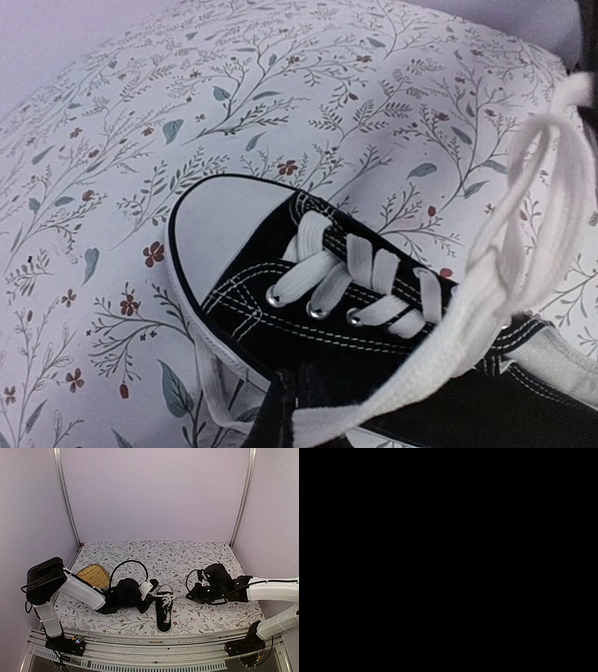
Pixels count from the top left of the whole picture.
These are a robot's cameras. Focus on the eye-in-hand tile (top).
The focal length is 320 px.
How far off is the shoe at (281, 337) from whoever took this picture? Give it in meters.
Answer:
0.121 m
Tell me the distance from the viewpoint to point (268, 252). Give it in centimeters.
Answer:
13.1 cm
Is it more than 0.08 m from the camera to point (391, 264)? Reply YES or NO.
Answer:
YES
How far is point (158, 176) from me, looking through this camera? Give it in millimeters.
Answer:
219 mm
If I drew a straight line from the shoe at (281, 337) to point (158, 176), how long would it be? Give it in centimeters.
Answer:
15.8 cm
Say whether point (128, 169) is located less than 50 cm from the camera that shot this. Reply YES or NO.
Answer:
YES
